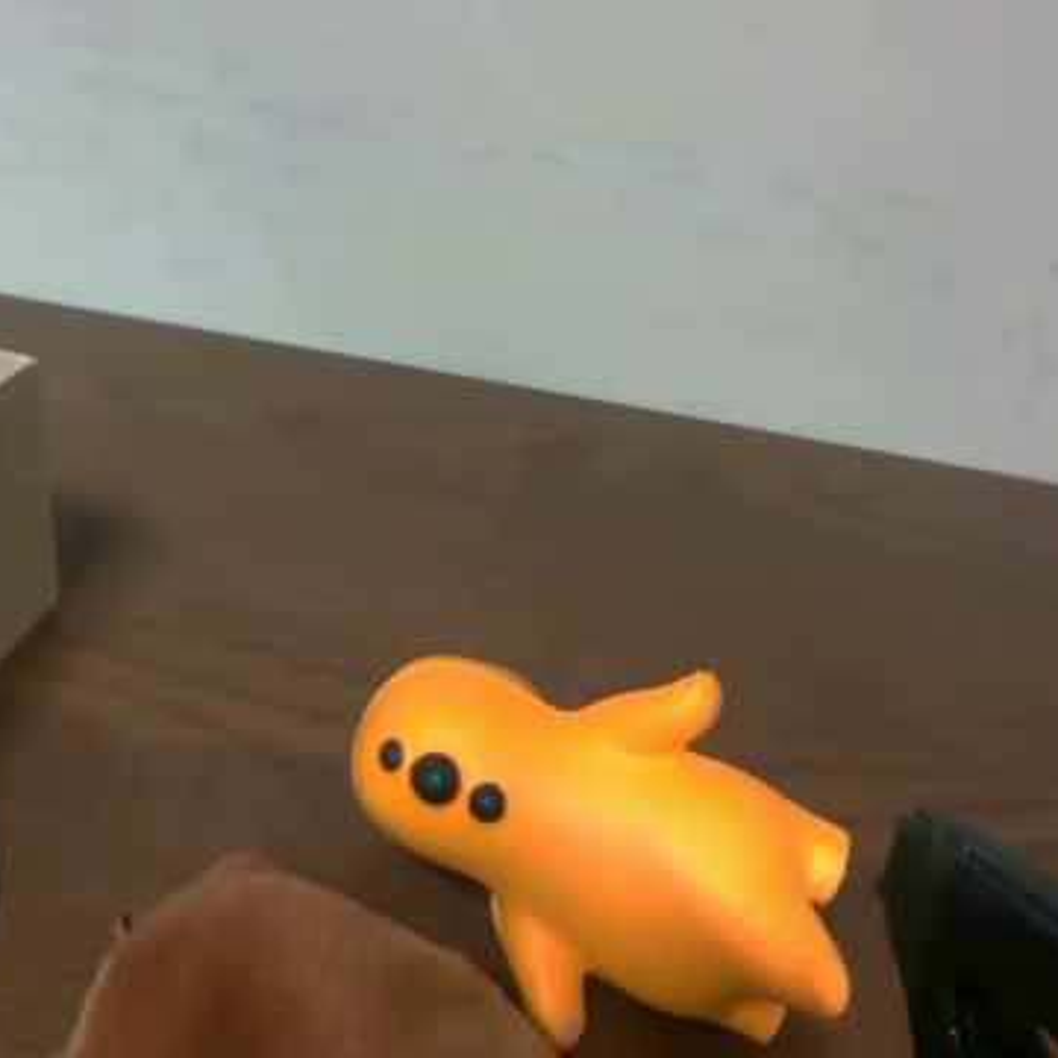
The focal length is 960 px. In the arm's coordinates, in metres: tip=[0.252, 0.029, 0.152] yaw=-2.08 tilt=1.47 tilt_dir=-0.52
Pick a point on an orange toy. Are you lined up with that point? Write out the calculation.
Orange toy: at (650, 862)
Going straight down, the gripper lands: below the image
Offset right in the image ≈ 0.063 m
Offset up in the image ≈ 0.098 m
Image right, in the arm's axes = (cos(yaw), sin(yaw)) = (cos(-2.08), sin(-2.08)) = (-0.487, -0.873)
Image up, in the arm's axes = (-sin(yaw), cos(yaw)) = (0.873, -0.487)
Move = offset right × image right + offset up × image up = 0.063 × (-0.487, -0.873) + 0.098 × (0.873, -0.487) = (0.055, -0.103) m
Goal = tip + move = (0.252, 0.029) + (0.055, -0.103) = (0.307, -0.074) m
Length of the move = √(0.055² + (-0.103)²) = 0.117 m
Lined up (within 0.02 m)? 0.117 ≥ 0.02, so no
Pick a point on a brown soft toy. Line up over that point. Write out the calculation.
Brown soft toy: at (257, 971)
Going straight down, the gripper lands: below the image
Offset right in the image ≈ -0.027 m
Offset up in the image ≈ 0.057 m
Image right, in the arm's axes = (cos(yaw), sin(yaw)) = (cos(-2.08), sin(-2.08)) = (-0.487, -0.873)
Image up, in the arm's axes = (-sin(yaw), cos(yaw)) = (0.873, -0.487)
Move = offset right × image right + offset up × image up = -0.027 × (-0.487, -0.873) + 0.057 × (0.873, -0.487) = (0.063, -0.004) m
Goal = tip + move = (0.252, 0.029) + (0.063, -0.004) = (0.315, 0.025) m
Length of the move = √(0.063² + (-0.004)²) = 0.063 m
Lined up already (within 0.02 m)? 0.063 ≥ 0.02, so no
